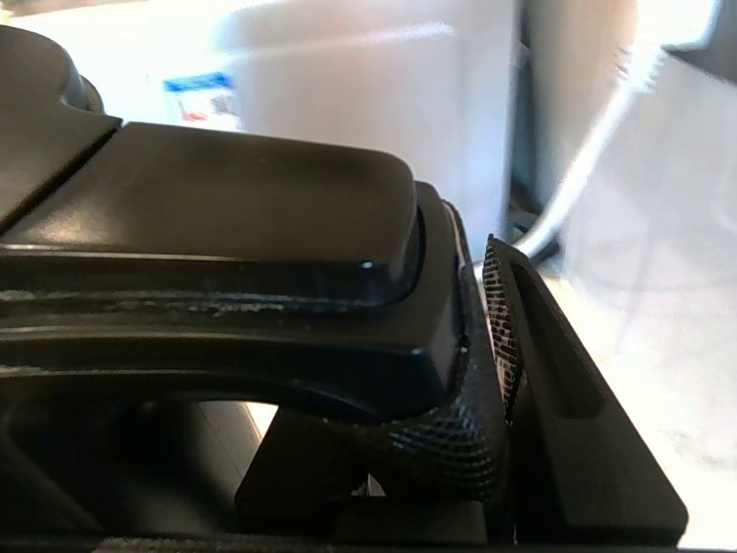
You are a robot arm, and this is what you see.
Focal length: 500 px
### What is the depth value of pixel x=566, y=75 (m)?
0.353 m.

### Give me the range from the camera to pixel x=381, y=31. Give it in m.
0.340 m.

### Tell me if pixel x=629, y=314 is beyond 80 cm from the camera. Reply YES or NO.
NO.

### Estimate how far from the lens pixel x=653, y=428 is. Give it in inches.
12.9 in.

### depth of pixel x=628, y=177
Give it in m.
0.313 m.

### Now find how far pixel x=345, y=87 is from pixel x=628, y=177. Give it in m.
0.205 m.

